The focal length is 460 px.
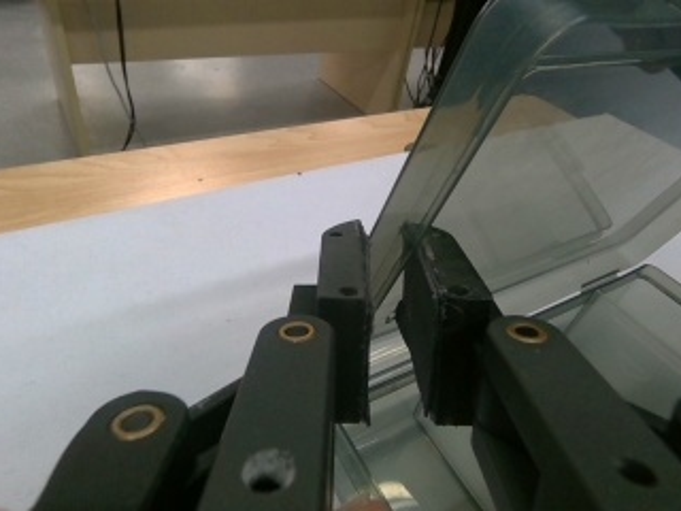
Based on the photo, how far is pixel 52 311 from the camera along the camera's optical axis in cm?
21.1

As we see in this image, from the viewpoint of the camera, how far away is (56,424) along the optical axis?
0.570 feet

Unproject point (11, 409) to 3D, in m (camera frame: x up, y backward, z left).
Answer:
(-0.059, -0.175, 0.126)

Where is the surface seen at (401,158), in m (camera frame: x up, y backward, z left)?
(0.077, -0.370, -0.048)

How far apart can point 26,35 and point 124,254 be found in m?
2.604

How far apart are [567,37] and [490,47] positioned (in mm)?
12

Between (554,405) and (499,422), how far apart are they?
18 millimetres

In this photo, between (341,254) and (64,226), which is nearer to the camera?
(341,254)

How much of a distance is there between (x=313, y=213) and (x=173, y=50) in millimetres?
1262

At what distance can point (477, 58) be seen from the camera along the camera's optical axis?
0.079 meters

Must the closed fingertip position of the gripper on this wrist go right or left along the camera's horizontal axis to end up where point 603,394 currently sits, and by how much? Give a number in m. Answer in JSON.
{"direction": "right", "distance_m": 0.026}

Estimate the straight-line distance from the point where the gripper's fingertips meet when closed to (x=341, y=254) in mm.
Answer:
15

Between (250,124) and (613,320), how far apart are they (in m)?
1.669

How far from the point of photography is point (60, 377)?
0.618ft

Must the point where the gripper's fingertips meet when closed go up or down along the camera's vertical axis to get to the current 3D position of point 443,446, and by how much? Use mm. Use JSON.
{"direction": "down", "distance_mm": 69}

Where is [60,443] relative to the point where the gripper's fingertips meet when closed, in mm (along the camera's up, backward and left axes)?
(-62, -55, 112)

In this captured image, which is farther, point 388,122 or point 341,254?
point 388,122

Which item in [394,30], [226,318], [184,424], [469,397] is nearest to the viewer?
[184,424]

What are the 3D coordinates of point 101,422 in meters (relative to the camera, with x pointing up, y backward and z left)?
(-0.022, -0.059, 0.031)

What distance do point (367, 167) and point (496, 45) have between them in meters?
0.278

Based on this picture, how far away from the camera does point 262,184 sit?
1.031 feet

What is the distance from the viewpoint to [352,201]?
1.035 ft

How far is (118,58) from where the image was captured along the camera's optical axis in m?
1.267

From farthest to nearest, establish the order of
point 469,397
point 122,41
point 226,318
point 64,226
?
point 122,41, point 64,226, point 226,318, point 469,397

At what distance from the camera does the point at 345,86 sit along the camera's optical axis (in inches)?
77.41

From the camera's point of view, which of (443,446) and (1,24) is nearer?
(443,446)

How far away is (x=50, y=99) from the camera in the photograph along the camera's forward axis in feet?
5.776
